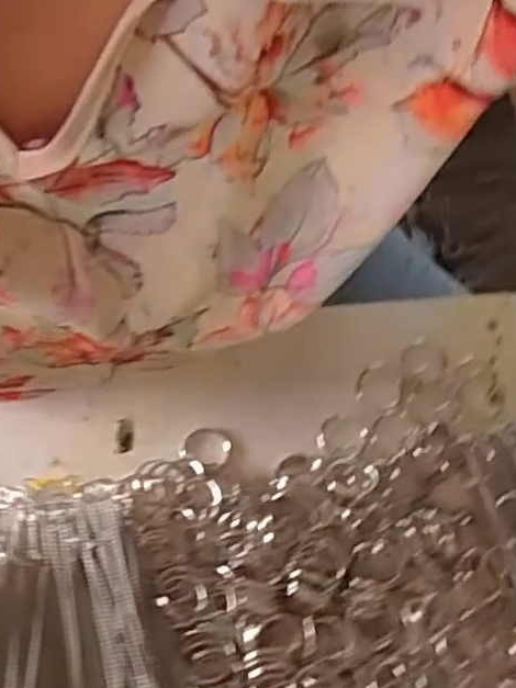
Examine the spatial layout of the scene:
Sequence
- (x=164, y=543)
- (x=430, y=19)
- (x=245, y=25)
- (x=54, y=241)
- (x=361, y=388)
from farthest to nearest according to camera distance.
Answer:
(x=361, y=388)
(x=164, y=543)
(x=54, y=241)
(x=430, y=19)
(x=245, y=25)

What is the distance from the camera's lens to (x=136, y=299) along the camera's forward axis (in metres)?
0.27

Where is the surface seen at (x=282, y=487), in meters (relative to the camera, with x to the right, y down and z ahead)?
(0.012, 0.072, 0.368)

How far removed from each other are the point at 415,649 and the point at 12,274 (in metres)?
0.24

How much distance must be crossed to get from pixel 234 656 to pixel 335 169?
0.706 feet

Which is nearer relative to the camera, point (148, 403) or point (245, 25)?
point (245, 25)

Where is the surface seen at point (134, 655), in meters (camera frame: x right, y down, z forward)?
(-0.055, 0.140, 0.317)

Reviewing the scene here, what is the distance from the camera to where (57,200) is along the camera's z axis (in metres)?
0.24

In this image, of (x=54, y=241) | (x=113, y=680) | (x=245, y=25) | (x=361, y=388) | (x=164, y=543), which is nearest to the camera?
(x=245, y=25)

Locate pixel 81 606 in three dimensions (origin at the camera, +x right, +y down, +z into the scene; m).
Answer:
(-0.082, 0.122, 0.331)

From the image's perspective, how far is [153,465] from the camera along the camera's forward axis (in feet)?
1.22

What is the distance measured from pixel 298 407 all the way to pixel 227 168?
17.9cm

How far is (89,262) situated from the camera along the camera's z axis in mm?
252

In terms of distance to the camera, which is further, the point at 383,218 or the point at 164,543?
the point at 164,543

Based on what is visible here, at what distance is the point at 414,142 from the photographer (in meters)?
0.23

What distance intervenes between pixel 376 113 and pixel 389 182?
21 mm

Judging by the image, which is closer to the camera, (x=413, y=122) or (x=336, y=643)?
(x=413, y=122)

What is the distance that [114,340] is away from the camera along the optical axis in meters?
0.27

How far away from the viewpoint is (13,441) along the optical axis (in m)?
0.37

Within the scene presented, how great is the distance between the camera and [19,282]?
24.0 centimetres

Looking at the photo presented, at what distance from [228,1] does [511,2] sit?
0.226ft

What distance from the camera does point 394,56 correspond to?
9.07 inches

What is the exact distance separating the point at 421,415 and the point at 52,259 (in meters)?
0.22
